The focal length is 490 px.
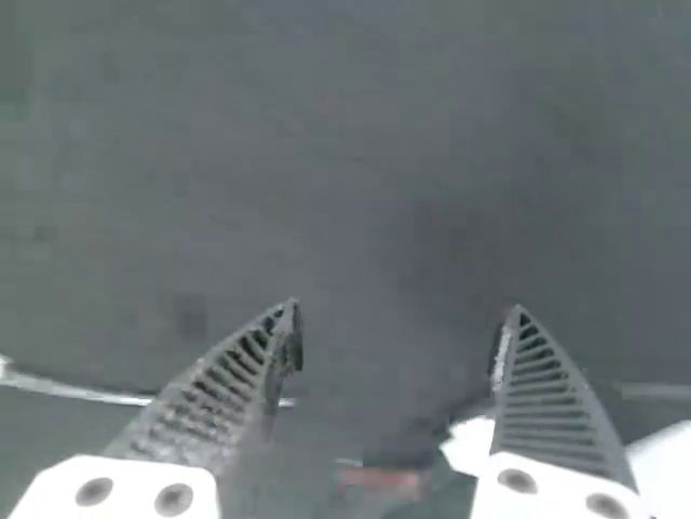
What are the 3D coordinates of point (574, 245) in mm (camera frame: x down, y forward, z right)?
(-7, 242, 109)

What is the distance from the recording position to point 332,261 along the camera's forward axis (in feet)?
0.784

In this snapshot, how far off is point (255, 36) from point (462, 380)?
205mm

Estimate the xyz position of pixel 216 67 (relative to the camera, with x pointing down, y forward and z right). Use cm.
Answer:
(-10.1, 25.6, -7.2)

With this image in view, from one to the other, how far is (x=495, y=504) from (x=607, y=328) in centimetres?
19.2

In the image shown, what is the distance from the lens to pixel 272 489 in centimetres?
21.7

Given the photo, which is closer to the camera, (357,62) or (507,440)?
(507,440)

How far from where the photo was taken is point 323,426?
22.3cm

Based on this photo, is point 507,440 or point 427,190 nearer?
point 507,440

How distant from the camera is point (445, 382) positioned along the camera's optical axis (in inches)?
8.98

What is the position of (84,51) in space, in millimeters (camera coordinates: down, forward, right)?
(-109, 255, -141)

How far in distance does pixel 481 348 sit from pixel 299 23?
0.629ft

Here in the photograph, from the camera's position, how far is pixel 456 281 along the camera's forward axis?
9.34 inches

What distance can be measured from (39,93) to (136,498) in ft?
0.828

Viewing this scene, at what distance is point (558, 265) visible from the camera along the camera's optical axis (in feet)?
0.786

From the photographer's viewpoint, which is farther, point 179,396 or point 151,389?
point 151,389

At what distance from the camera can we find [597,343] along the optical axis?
23.3cm

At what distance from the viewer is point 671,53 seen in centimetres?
26.1

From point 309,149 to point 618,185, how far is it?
158 mm

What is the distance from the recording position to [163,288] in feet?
0.769
